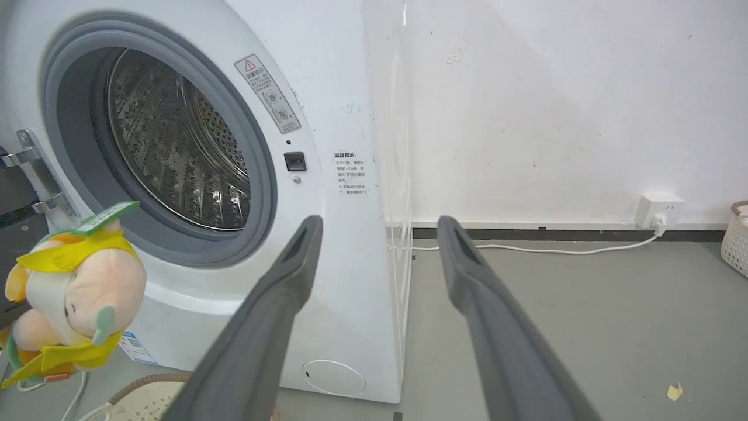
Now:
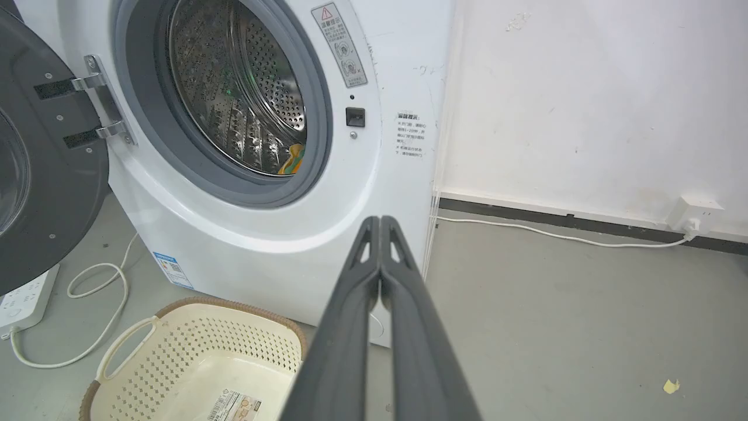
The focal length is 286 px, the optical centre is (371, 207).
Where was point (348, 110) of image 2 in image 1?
[287, 155]
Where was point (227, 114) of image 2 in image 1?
[182, 172]
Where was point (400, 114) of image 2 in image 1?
[336, 154]
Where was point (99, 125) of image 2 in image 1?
[36, 200]
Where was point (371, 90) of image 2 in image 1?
[305, 134]
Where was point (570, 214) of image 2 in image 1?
[542, 227]
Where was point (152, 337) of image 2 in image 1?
out of view
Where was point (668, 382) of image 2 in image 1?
[671, 388]
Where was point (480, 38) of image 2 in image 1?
[424, 73]
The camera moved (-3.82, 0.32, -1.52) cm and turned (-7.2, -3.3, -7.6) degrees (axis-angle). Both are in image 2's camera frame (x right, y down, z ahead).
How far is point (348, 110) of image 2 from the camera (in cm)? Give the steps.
Match in image 1: (287, 155)
Lens distortion: small
Corrected for the turn = (287, 155) rotated by (7.2, 3.3, 7.6) degrees = (312, 108)
Parallax in x = 312 - 348 = -36 px
Pixels from centre = 312 - 371 = -59 px
Depth = (focal length * move right - pixels from centre * move ahead) / parallax = (286 * (-3.82) - (-59) * (-1.52)) / (-36) = (-1092.52 - 89.68) / (-36) = -1182.2 / (-36) = 32.8 cm
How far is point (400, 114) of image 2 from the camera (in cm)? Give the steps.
Match in image 1: (336, 154)
Lens distortion: small
Corrected for the turn = (336, 154) rotated by (7.2, 3.3, 7.6) degrees = (362, 113)
Parallax in x = 362 - 400 = -38 px
Pixels from centre = 362 - 371 = -9 px
Depth = (focal length * move right - pixels from centre * move ahead) / parallax = (286 * (-3.82) - (-9) * (-1.52)) / (-38) = (-1092.52 - 13.68) / (-38) = -1106.2 / (-38) = 29.1 cm
